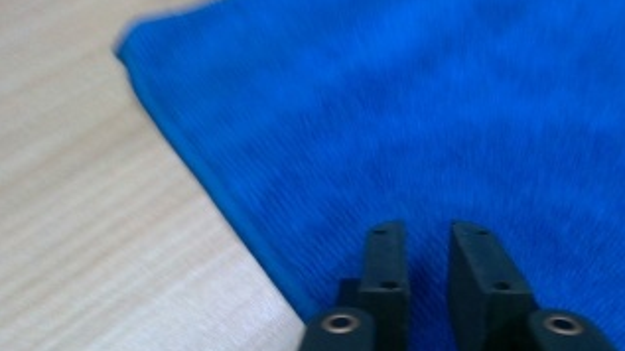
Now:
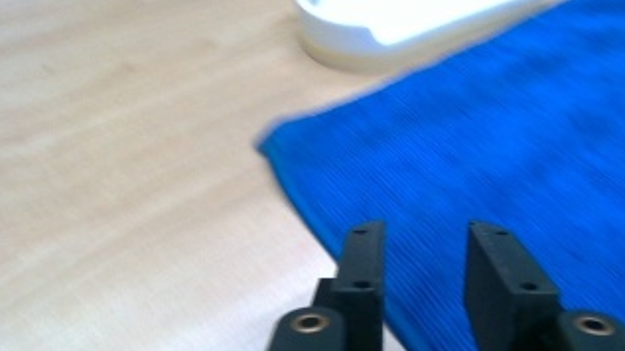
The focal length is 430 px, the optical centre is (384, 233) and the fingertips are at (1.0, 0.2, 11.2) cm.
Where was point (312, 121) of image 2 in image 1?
[179, 22]
